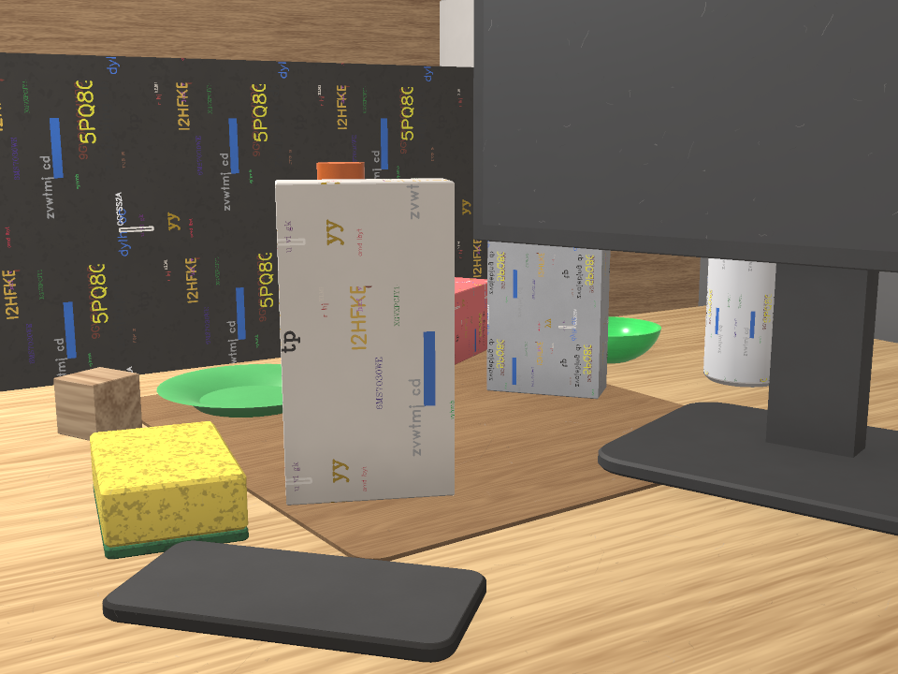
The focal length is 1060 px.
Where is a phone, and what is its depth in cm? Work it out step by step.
Position in the image: (303, 600)
Endpoints: (126, 581), (473, 618)
Apparent size = sqrt((473 - 126)^2 + (618 - 581)^2) = 349 px
Physical size: about 16.1 cm
Distance from the camera = focal length * physical size / apparent size = 1060 * 16.1 / 349 = 48.9 cm
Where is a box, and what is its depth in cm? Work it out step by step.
Position in the image: (547, 319)
Endpoints: (487, 318), (607, 321)
Apparent size = sqrt((607 - 487)^2 + (321 - 318)^2) = 120 px
Physical size: about 9.4 cm
Distance from the camera = focal length * physical size / apparent size = 1060 * 9.4 / 120 = 83.0 cm
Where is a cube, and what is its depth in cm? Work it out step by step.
Position in the image: (97, 402)
Endpoints: (56, 406), (139, 400)
Apparent size = sqrt((139 - 56)^2 + (406 - 400)^2) = 83 px
Physical size: about 5.6 cm
Distance from the camera = focal length * physical size / apparent size = 1060 * 5.6 / 83 = 71.5 cm
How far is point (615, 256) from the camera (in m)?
4.163
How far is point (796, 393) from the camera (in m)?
0.661
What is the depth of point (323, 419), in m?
0.588
